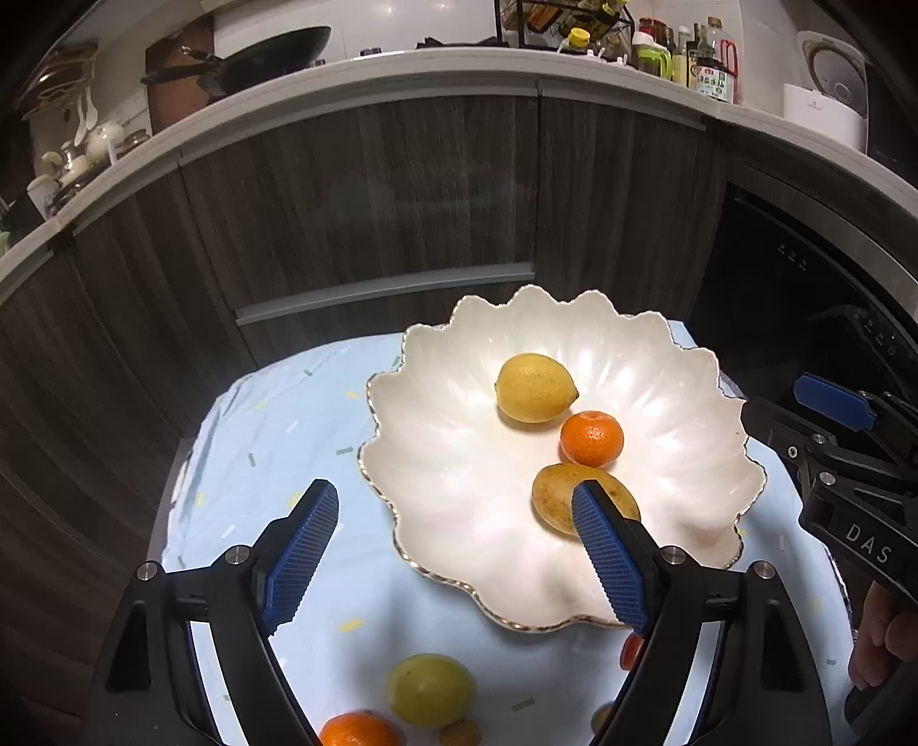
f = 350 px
What's the camera depth reading for the white bowl? (in cm)
Answer: 25.6 cm.
Ignore everything else; how wide is the lemon at (533, 387)? (in cm)
Answer: 5.8 cm.
